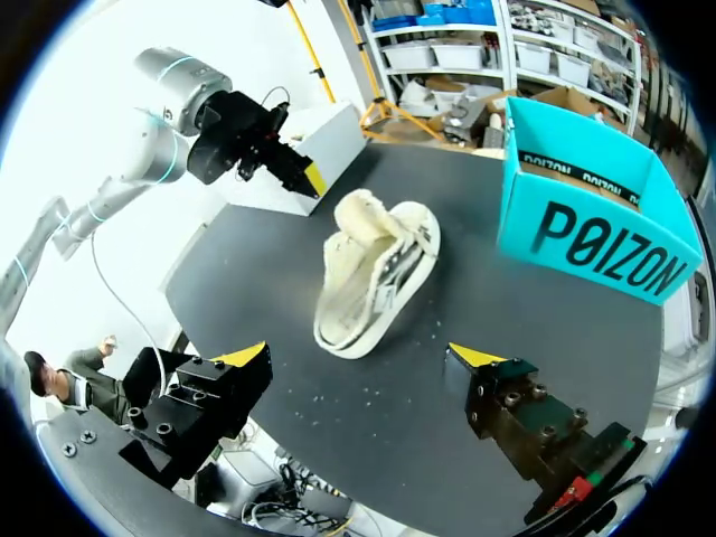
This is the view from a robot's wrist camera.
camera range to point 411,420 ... 240 mm
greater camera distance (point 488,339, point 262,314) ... Point 262,314
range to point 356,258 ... 310 mm
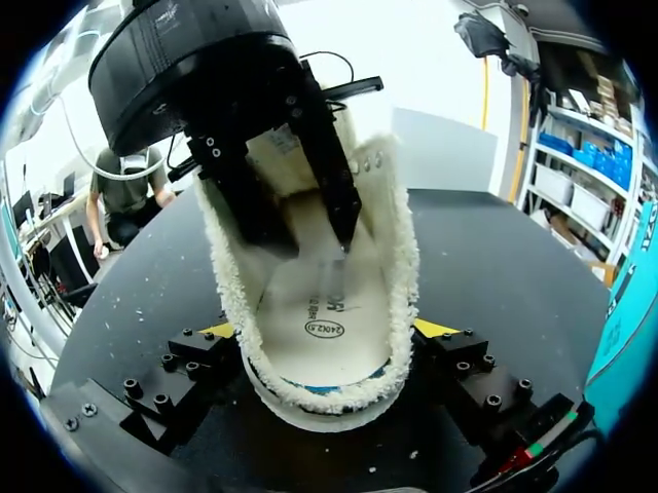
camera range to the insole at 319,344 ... 83 mm
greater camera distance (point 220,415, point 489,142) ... Point 489,142
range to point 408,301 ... 77 mm
